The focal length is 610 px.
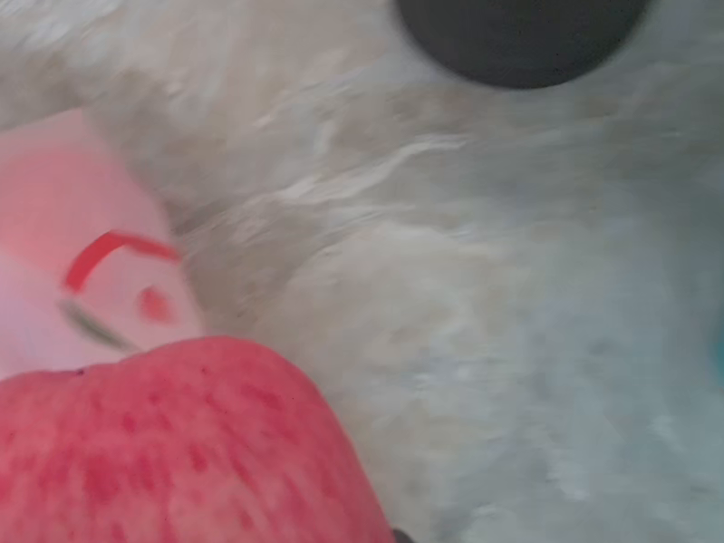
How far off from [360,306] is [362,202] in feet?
0.158

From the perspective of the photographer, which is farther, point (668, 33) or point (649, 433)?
point (668, 33)

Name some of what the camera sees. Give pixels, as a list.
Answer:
- apple (126, 441)

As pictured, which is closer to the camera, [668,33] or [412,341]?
[412,341]

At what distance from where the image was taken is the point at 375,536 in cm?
8.4

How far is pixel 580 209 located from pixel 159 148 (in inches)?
7.96

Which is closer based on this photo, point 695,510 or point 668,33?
point 695,510

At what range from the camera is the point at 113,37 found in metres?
0.326

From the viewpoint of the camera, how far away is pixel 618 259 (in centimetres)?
32.2

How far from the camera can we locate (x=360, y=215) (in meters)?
0.318

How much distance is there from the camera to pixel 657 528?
1.001 ft

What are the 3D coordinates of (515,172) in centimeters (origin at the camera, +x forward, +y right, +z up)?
(32.7, 6.6, 4.5)

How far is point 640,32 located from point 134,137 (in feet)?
0.823

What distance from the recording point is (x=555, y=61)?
32.0cm

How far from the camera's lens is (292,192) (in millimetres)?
318

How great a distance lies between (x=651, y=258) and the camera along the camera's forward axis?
1.057 feet

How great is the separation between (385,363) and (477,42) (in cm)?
14.9

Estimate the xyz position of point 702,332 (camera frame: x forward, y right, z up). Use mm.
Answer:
(318, 129, -20)
